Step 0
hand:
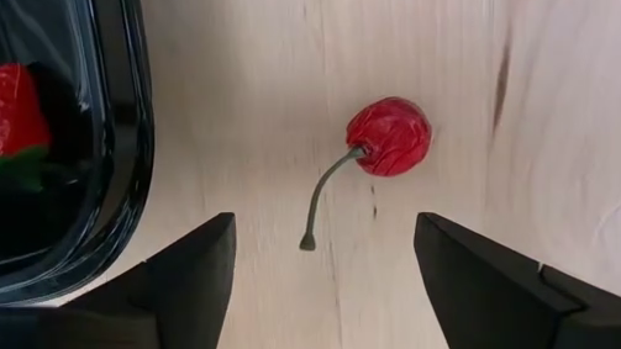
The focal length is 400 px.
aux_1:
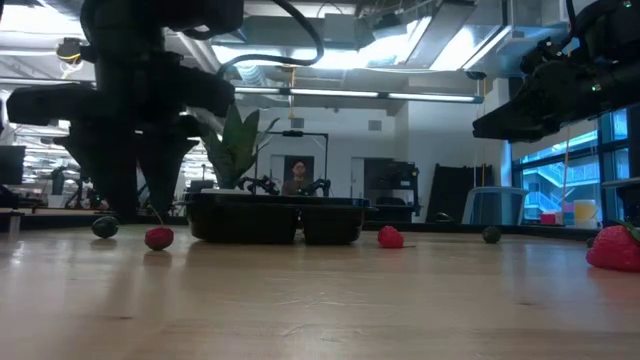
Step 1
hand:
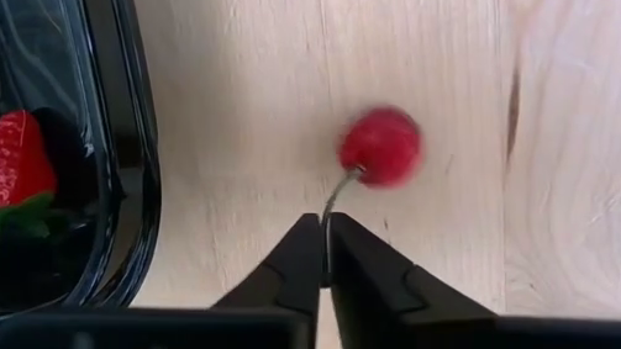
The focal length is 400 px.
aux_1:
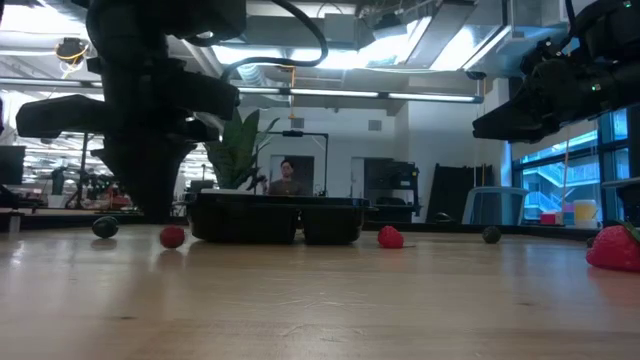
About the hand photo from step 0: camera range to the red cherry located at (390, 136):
11 cm
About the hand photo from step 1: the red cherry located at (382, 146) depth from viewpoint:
11 cm
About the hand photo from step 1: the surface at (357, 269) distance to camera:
7 cm
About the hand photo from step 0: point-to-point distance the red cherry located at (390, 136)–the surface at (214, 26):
6 cm
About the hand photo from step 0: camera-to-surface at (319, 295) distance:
14 cm
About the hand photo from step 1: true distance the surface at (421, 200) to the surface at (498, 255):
3 cm
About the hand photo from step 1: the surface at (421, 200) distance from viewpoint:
12 cm
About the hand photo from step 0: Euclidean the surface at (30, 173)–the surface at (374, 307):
12 cm
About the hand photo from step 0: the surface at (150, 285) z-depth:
7 cm
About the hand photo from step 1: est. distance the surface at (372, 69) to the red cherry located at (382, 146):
2 cm
